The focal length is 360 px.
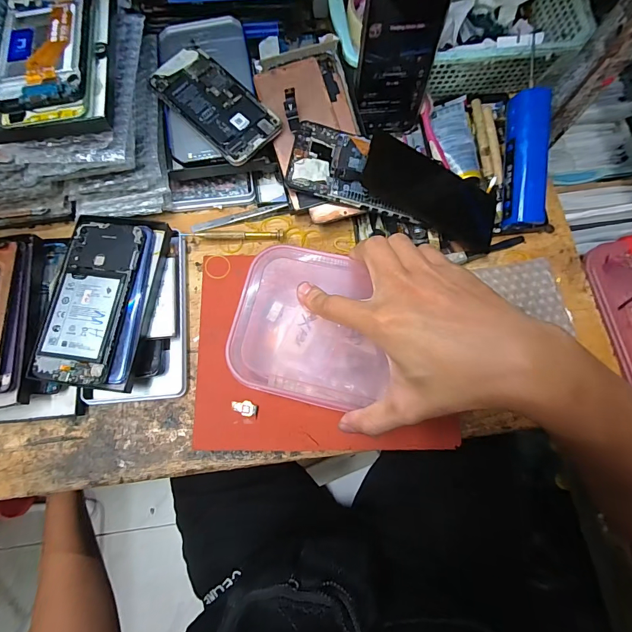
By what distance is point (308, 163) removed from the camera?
1.223 feet

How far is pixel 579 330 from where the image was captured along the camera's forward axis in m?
0.405

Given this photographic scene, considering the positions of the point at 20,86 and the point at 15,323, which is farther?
the point at 15,323

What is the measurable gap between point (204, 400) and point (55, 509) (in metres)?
0.267

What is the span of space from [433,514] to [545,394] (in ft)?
1.146

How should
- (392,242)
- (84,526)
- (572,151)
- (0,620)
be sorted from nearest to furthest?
1. (392,242)
2. (84,526)
3. (572,151)
4. (0,620)

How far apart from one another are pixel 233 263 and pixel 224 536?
1.149 feet

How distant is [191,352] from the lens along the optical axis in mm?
361

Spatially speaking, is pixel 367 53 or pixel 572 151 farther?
pixel 572 151

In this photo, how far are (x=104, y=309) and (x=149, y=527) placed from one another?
32.40 inches

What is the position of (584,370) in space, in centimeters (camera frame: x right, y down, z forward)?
(14.8, 3.2, 21.4)

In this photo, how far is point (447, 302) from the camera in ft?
0.794

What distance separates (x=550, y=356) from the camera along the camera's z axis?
8.42 inches

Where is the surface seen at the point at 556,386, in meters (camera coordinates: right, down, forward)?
(0.131, 0.041, 0.211)

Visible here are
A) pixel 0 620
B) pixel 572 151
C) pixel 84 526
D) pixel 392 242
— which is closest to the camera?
pixel 392 242

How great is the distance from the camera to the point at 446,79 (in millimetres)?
437

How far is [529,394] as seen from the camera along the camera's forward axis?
21.4cm

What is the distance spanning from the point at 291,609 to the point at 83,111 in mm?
452

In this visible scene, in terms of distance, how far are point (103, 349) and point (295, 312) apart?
18.2 centimetres

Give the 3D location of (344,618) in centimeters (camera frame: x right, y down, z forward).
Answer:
(2.2, 24.7, 28.5)

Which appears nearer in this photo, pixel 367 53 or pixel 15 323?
pixel 15 323

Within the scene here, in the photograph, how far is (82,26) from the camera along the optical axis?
0.306 m

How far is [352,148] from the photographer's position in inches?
15.11
